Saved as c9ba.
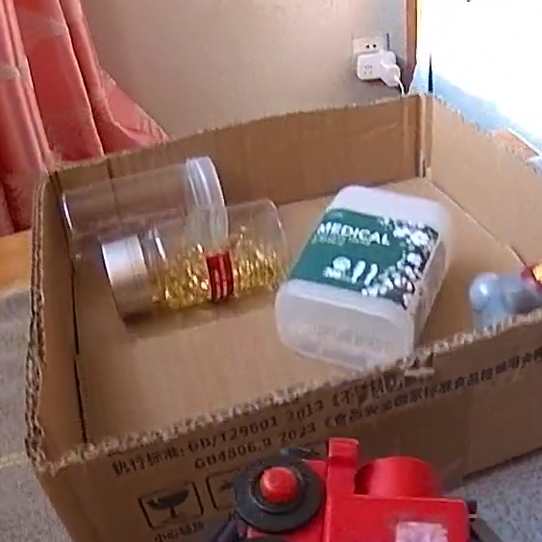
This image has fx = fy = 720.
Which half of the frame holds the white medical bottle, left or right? right
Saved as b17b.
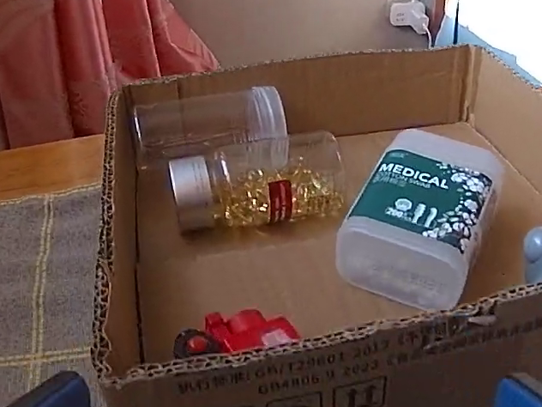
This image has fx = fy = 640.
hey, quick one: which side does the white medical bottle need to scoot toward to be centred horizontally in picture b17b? left
